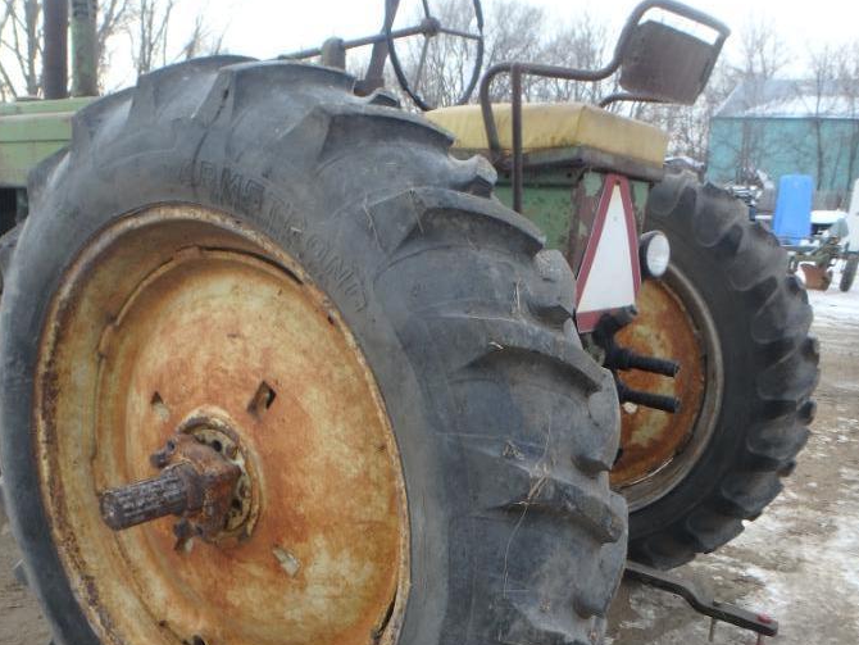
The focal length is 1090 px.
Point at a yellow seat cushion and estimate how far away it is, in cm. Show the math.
Position in the image: (557, 130)
Opposite edges: (428, 117), (664, 137)
Size in the image = √((664 − 428)² + (137 − 117)²) = 237 px
True size ≈ 48.4 cm
Depth = focal length × true size / size in the image = 1090 × 48.4 / 237 = 222.6 cm
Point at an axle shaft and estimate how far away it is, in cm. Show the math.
Position in the image: (177, 494)
Opposite edges: (99, 510), (237, 481)
Size in the image = √((237 − 99)² + (510 − 481)²) = 141 px
True size ≈ 23.0 cm
Depth = focal length × true size / size in the image = 1090 × 23.0 / 141 = 177.8 cm
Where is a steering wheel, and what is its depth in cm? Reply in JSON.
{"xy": [430, 21], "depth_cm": 281.6}
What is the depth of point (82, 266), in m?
1.808
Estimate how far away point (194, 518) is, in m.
1.815
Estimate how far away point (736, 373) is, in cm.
278.6
